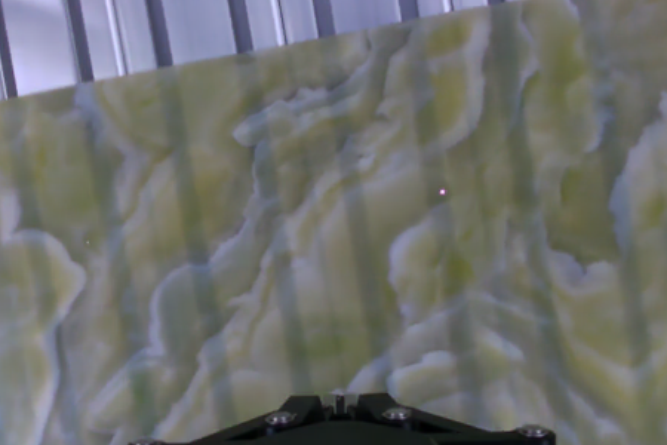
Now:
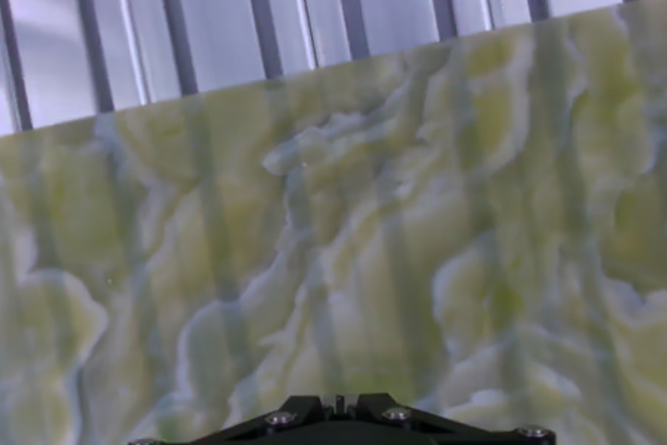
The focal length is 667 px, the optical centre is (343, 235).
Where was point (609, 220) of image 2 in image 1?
[556, 195]
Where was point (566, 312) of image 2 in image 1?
[513, 280]
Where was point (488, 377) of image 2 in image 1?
[438, 340]
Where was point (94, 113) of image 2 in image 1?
[74, 82]
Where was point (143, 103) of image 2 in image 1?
[120, 74]
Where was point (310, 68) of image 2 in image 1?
[279, 45]
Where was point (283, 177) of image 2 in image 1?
[252, 148]
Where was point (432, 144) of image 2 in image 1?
[391, 120]
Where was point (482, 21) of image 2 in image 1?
[442, 3]
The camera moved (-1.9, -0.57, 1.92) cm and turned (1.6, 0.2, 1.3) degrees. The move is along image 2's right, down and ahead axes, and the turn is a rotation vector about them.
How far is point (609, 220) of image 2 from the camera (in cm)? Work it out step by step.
Same point in image 1: (556, 195)
Lens distortion: small
Corrected for the turn = (556, 195) rotated by (-1.6, -0.2, -1.3) degrees = (552, 209)
Disparity in x = 552 - 609 = -57 px
Pixels from centre = 552 - 343 = 209 px
Depth = (focal length * move right - pixels from centre * move ahead) / disparity = (667 * (-1.9) - 209 * 1.92) / (-57) = (-1267.3 - 401.28) / (-57) = -1668.58 / (-57) = 29.3 cm
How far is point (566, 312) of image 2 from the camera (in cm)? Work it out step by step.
Same point in image 1: (513, 280)
Lens distortion: small
Corrected for the turn = (513, 280) rotated by (-1.6, -0.2, -1.3) degrees = (512, 295)
Disparity in x = 512 - 566 = -54 px
Pixels from centre = 512 - 343 = 169 px
Depth = (focal length * move right - pixels from centre * move ahead) / disparity = (667 * (-1.9) - 169 * 1.92) / (-54) = (-1267.3 - 324.48) / (-54) = -1591.78 / (-54) = 29.5 cm
